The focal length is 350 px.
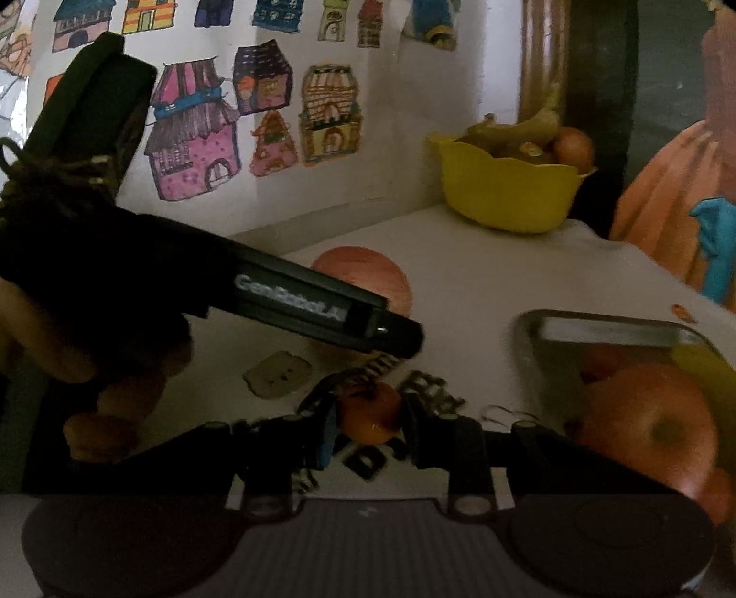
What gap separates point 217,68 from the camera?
0.717 feet

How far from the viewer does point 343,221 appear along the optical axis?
15.29 inches

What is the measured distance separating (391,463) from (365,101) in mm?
349

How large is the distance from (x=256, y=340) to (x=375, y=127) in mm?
276

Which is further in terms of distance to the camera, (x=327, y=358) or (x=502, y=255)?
(x=502, y=255)

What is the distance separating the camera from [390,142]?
39.5 cm

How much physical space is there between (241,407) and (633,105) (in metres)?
0.794

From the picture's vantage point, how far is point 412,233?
0.399 meters

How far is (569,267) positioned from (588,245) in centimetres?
10.5

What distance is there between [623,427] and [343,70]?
369mm

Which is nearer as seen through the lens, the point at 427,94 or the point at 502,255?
the point at 502,255

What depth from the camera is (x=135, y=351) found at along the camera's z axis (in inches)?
4.36

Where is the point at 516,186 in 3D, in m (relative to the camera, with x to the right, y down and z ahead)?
(0.162, -0.125, 0.350)

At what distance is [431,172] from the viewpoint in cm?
47.3

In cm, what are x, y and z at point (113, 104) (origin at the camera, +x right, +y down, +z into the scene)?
(-8.5, -6.7, 8.2)

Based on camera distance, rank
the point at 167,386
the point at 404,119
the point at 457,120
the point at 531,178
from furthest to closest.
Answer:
the point at 457,120, the point at 404,119, the point at 531,178, the point at 167,386

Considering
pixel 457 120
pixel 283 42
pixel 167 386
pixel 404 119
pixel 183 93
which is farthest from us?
pixel 457 120

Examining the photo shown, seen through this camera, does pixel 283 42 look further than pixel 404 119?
No

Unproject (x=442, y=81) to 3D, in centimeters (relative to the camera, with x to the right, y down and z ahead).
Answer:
(10.3, -30.6, 42.1)

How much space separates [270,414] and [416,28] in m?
0.450

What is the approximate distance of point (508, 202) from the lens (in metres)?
0.370

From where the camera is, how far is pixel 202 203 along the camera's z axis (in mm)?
258

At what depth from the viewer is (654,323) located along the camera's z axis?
8.99 inches
